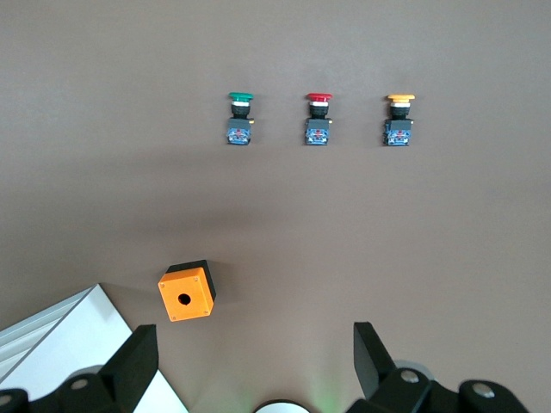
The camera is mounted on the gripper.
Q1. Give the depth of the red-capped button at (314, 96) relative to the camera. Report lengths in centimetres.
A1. 50.0 cm

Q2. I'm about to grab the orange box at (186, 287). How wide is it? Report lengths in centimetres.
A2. 9.0 cm

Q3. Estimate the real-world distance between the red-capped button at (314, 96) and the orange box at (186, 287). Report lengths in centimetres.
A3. 36.9 cm

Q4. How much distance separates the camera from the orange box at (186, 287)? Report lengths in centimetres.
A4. 55.4 cm

